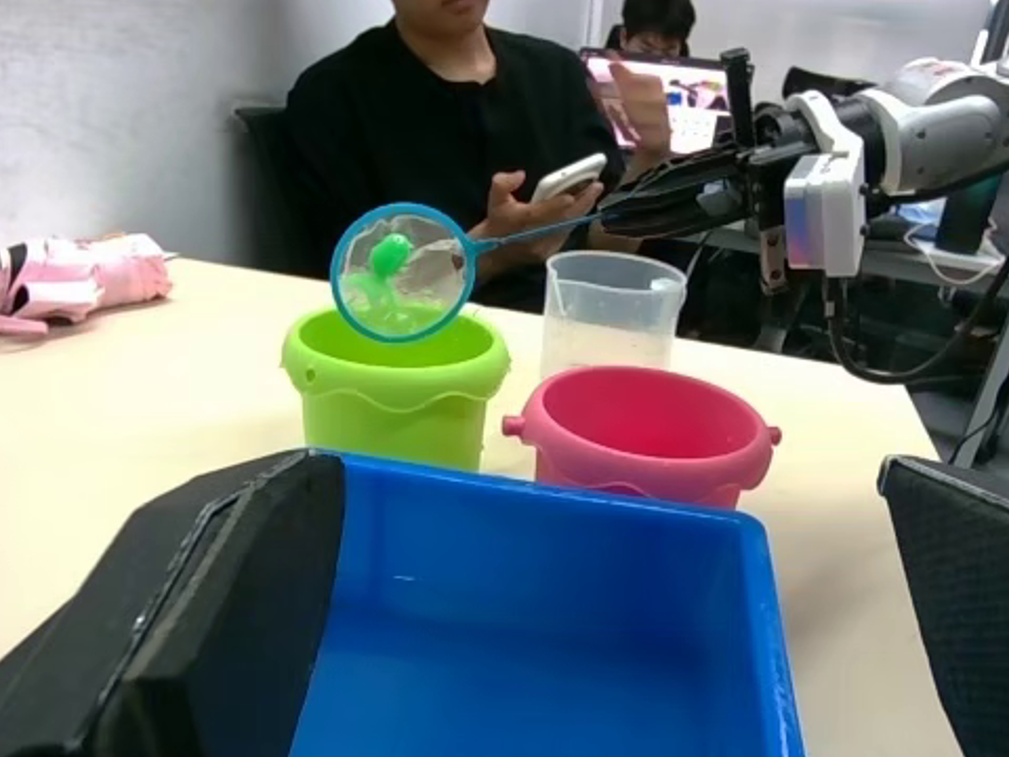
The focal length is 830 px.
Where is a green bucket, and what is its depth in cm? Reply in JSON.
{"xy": [398, 402], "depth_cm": 37.7}
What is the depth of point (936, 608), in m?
0.087
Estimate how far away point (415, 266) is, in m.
0.403
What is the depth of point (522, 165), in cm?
101.9
